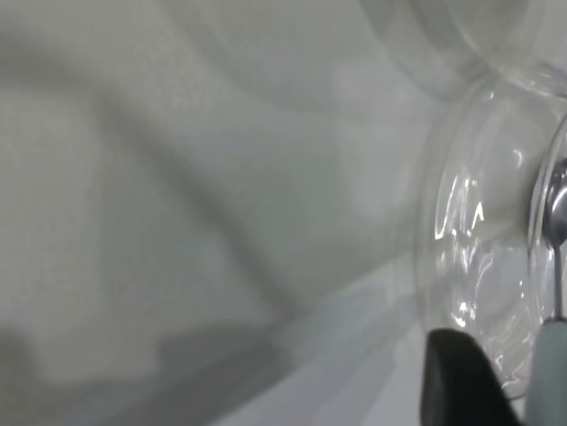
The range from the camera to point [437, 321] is 0.171 metres.
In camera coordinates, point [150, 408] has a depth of 0.111 metres.
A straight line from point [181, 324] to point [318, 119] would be 0.050 metres long.
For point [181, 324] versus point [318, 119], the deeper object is point [318, 119].
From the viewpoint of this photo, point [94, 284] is 0.102 metres away.
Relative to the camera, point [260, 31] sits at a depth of 0.124 metres.
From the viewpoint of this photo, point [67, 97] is 0.098 metres away.
